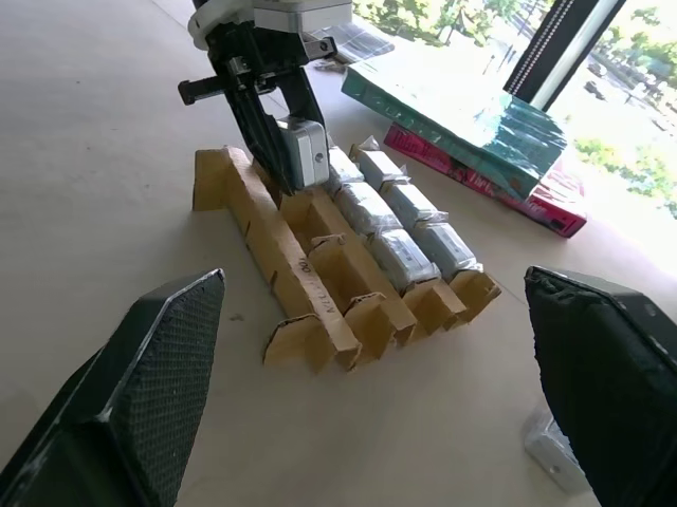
[INFO] distance from camera to pixel column 382, row 355: 10.9 in
[INFO] closer: pixel column 369, row 98 or pixel column 468, row 257: Pixel column 468, row 257
[INFO] distance from camera to pixel column 21, row 175: 10.9 in
[INFO] pixel column 373, row 290 camera distance: 10.5 in
[INFO] viewer distance to pixel column 409, row 285: 10.7 in
[INFO] pixel column 239, row 162 camera range: 11.5 in
